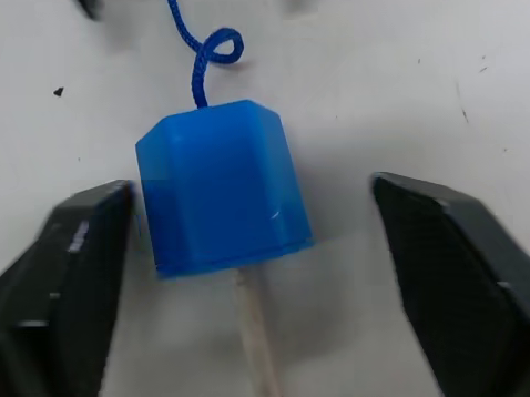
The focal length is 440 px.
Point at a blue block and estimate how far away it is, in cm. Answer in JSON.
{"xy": [225, 206], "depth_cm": 7.9}
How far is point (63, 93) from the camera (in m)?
0.108
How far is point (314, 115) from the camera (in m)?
0.106
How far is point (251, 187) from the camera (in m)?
0.080
